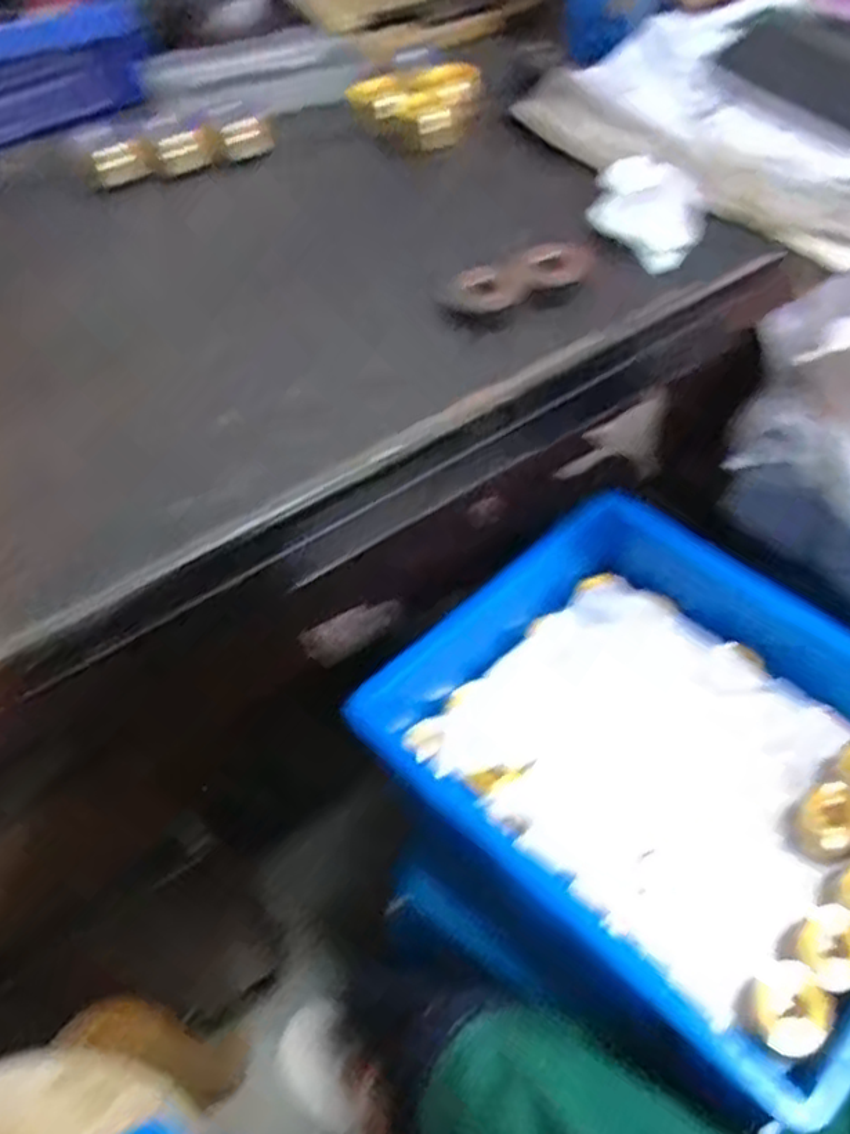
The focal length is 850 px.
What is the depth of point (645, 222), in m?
0.502
